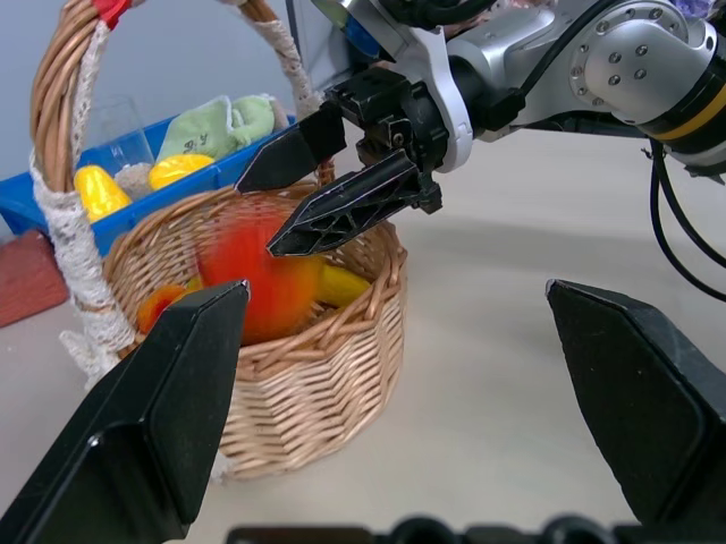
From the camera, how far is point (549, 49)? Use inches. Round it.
9
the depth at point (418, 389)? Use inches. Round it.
12
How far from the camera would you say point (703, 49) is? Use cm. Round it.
22
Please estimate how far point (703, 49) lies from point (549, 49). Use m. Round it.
0.07
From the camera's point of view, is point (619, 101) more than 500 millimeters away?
no
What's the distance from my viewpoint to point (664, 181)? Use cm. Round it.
29
